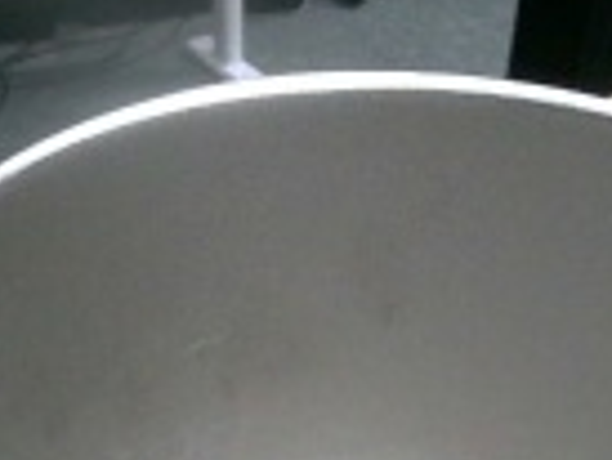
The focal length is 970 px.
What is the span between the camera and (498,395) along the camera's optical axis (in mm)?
104

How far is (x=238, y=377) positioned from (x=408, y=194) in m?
0.026

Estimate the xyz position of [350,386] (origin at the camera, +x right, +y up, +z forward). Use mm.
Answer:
(5, -17, 106)

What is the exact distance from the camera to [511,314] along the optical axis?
10.1 cm

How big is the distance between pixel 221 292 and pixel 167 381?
0.42 inches

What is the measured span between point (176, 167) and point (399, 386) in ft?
0.119

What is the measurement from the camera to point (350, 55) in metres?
2.145

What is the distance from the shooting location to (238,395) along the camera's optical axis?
10.3 cm

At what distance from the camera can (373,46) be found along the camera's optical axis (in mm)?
2179

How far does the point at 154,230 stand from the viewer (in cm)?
9.1

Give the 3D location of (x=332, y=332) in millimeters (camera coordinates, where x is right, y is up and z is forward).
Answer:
(3, -11, 103)

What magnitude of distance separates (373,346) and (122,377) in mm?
28

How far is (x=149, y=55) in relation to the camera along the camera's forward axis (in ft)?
6.685

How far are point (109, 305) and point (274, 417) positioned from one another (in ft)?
0.085

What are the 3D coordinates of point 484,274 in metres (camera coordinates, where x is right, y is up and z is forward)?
(0.018, -0.005, 0.100)

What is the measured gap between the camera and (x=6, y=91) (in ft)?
6.176

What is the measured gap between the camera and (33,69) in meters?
1.966
